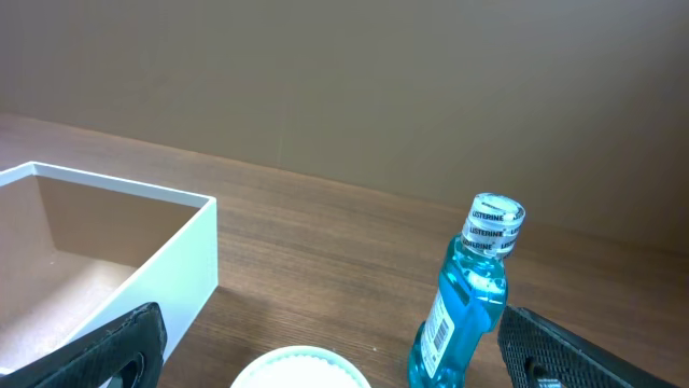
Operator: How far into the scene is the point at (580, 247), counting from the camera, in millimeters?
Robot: Approx. 549 mm
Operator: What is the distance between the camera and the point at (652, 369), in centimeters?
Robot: Approx. 34.5 cm
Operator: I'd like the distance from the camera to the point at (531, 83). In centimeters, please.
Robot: Approx. 51.3 cm
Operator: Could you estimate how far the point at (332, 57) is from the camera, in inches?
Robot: Approx. 21.6 in
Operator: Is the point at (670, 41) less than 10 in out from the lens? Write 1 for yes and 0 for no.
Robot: 0
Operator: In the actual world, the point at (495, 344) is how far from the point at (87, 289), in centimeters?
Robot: Approx. 39.9 cm
